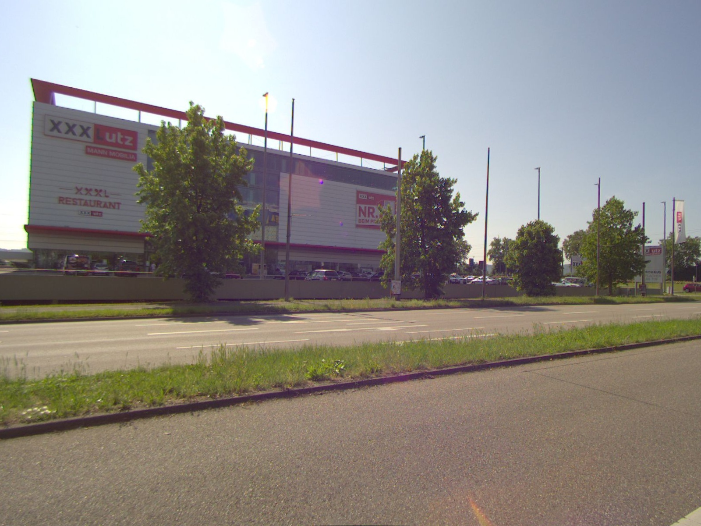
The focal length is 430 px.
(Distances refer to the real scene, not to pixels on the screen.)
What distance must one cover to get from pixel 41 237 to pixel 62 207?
16.8 ft

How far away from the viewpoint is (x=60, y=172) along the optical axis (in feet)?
224

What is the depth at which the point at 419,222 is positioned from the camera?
3085cm

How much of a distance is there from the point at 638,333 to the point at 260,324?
9.76 metres

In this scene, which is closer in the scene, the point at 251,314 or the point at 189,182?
the point at 251,314

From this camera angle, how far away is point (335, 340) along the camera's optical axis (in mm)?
9521

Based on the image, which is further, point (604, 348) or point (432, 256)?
point (432, 256)

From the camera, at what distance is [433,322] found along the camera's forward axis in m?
13.6

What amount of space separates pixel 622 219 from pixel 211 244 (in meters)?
40.9

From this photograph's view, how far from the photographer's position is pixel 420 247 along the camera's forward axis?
96.6 ft

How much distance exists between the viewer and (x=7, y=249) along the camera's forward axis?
7322 cm

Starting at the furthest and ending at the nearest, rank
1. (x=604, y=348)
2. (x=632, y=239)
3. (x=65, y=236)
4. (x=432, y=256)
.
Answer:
(x=65, y=236), (x=632, y=239), (x=432, y=256), (x=604, y=348)

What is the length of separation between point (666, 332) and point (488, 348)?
5787mm

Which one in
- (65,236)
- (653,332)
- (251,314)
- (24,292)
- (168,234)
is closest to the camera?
(653,332)

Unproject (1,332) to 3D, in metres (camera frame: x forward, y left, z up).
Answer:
(11.24, 8.86, -1.69)

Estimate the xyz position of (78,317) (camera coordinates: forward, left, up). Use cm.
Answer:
(1541, 953, -183)

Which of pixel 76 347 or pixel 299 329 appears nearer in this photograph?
pixel 76 347

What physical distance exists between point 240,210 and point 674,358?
21951 mm

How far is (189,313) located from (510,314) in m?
12.7

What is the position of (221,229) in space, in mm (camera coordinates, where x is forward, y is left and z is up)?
(23420, 6905, 1752)

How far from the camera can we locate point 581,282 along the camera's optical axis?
52.3 meters

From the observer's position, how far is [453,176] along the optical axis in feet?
101

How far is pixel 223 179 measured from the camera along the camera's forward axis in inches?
900
